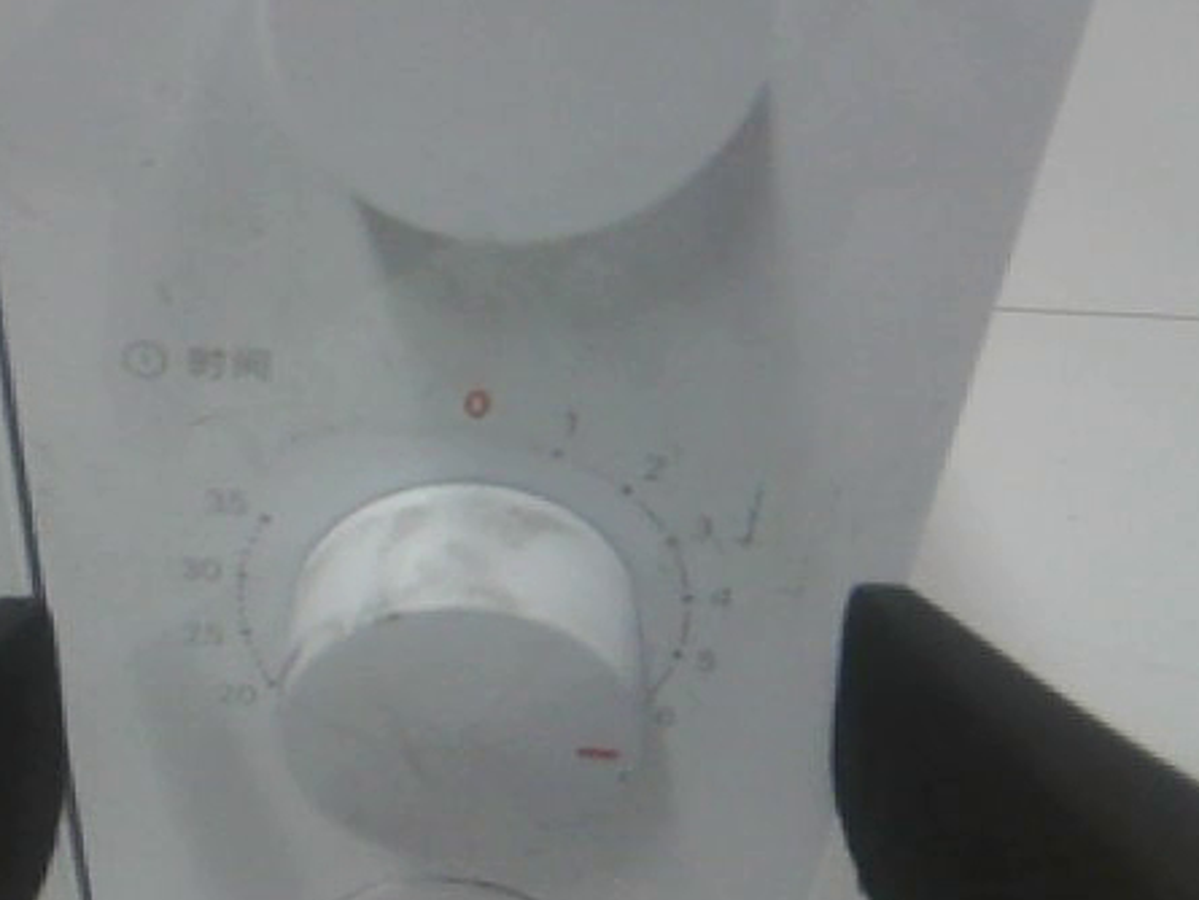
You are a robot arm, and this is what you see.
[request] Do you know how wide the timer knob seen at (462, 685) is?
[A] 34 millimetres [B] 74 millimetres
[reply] [A] 34 millimetres
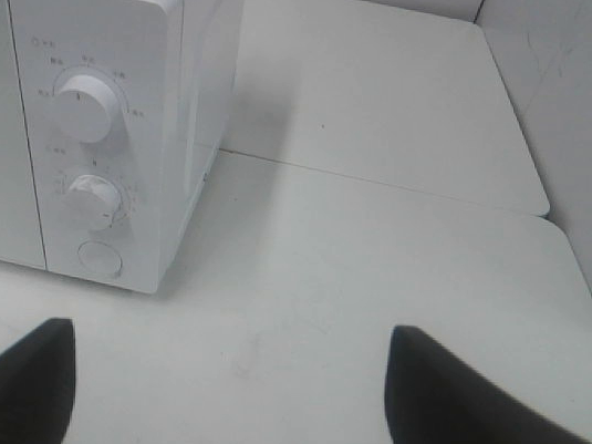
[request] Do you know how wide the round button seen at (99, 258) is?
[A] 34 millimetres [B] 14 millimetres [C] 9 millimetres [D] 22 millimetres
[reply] [A] 34 millimetres
